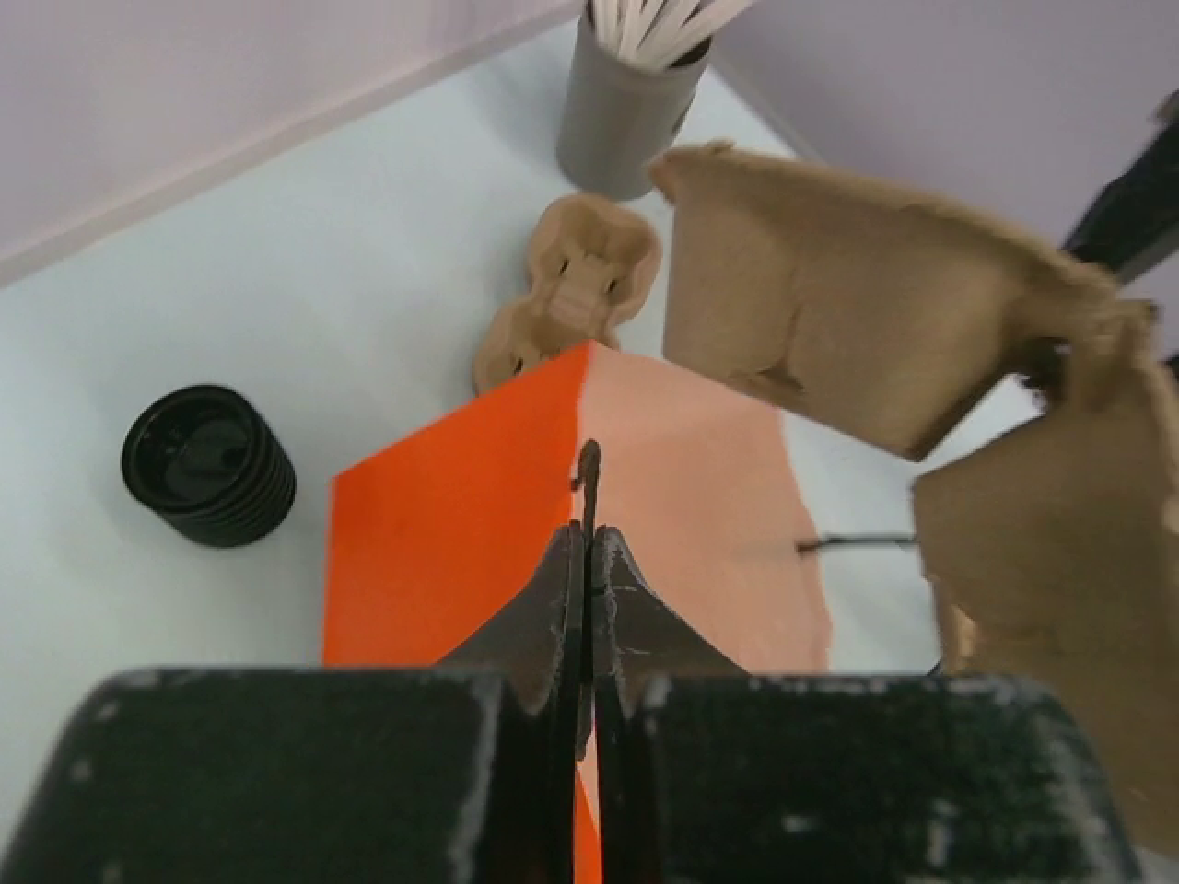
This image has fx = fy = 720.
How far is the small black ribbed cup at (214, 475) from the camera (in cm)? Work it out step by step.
Actual size ≈ 11.1 cm
Opposite edges: (151, 405), (265, 533)
Apparent size = √((265 - 151)² + (533 - 405)²) = 171 px
Distance = focal length · actual size / apparent size = 720 · 11.1 / 171 = 46.7 cm
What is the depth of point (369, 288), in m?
0.61
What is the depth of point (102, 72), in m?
0.50
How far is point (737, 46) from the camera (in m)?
0.81
